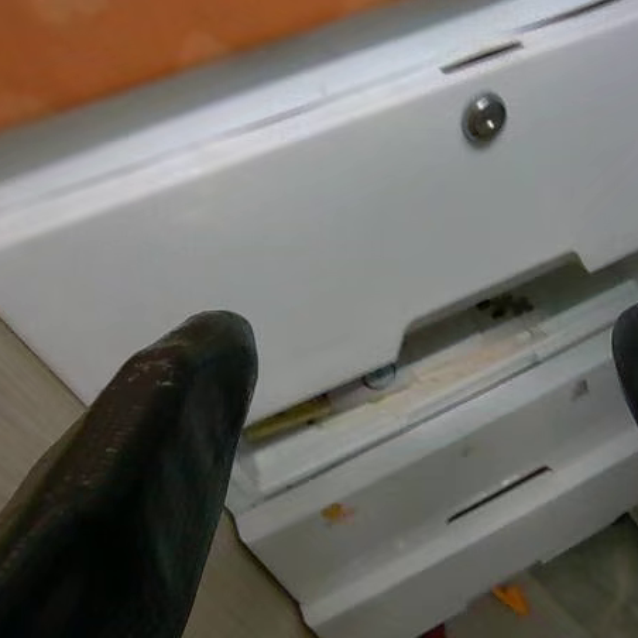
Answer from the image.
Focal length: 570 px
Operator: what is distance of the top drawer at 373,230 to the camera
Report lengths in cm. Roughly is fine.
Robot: About 25 cm
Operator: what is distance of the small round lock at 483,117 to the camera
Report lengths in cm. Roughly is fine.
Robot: About 24 cm
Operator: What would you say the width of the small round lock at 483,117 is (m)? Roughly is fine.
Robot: About 0.02 m
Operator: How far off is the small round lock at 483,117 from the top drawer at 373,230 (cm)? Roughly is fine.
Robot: About 7 cm
